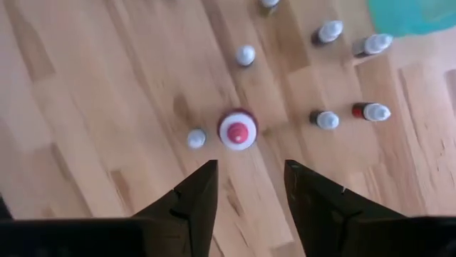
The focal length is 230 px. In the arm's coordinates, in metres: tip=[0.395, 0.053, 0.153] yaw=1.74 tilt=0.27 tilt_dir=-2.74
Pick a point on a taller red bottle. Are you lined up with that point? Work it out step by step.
Taller red bottle: at (237, 130)
Spot straight below the gripper: (251, 146)
Offset right in the image ≈ -0.010 m
Offset up in the image ≈ 0.012 m
Image right, in the arm's axes = (cos(yaw), sin(yaw)) = (cos(1.74), sin(1.74)) = (-0.168, 0.986)
Image up, in the arm's axes = (-sin(yaw), cos(yaw)) = (-0.986, -0.168)
Move = offset right × image right + offset up × image up = -0.010 × (-0.168, 0.986) + 0.012 × (-0.986, -0.168) = (-0.010, -0.012) m
New position = tip + move = (0.395, 0.053) + (-0.010, -0.012) = (0.385, 0.041) m
Distance to move = √((-0.010)² + (-0.012)²) = 0.016 m
Lined up (within 0.02 m)? 0.016 < 0.02, so yes
